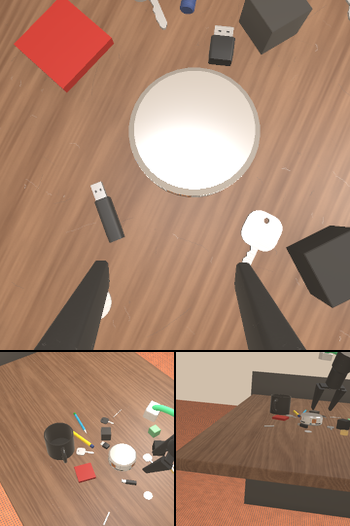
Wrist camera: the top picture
Distance, please: fingertips to the can at (x=194, y=131). Measure in centimeters. No need to be exact. It's 9 cm.
Horizontal alignment with the block at (x=335, y=264) requires moving which way, left or right? I'm going with right.
What lateral correction lines the TCP up with the plug at (x=107, y=213), in centimeters? No need to be exact. Approximately 5 cm left.
Estimate the sideways and vertical offset of the tile at (x=64, y=44) from the gripper's line of sight. Measure in centimeters. No need to be exact. About 8 cm left and 11 cm up.
How much reach is still needed along the approach axis to get level with the plug at (x=107, y=213), in centimeters? No need to be exact. Roughly 7 cm ahead of the tips.
